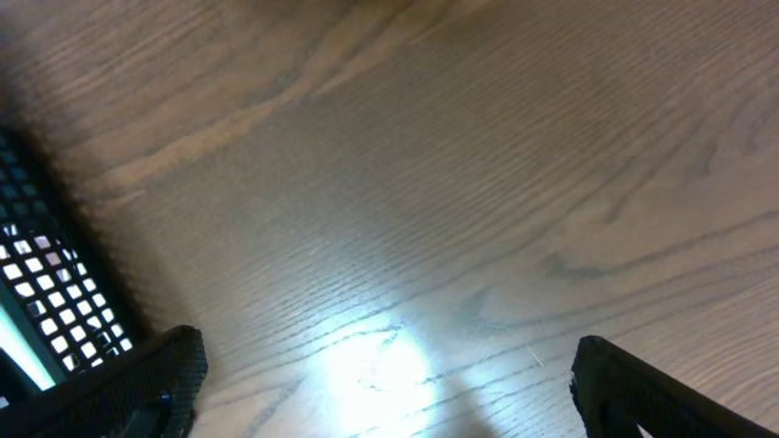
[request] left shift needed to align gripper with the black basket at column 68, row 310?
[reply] Yes.
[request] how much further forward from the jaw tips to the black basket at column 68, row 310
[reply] 4.9 in.
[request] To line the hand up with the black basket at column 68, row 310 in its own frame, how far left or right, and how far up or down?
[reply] 7.8 in left, 3.3 in down.
